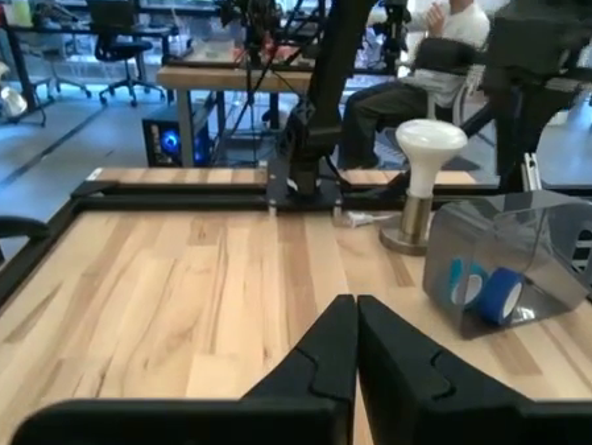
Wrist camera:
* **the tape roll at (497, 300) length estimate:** 2.4 inches.
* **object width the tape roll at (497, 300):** 1.6 inches.
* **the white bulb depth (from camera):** 21.6 inches.
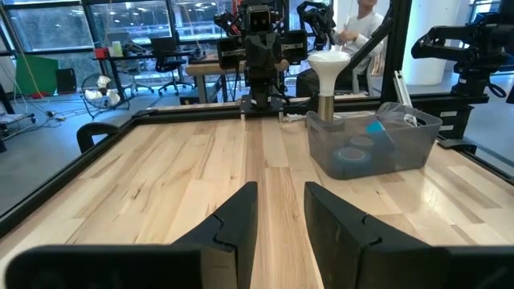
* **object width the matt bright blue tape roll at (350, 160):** 2.6 inches.
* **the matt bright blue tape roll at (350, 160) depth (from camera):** 16.3 inches.
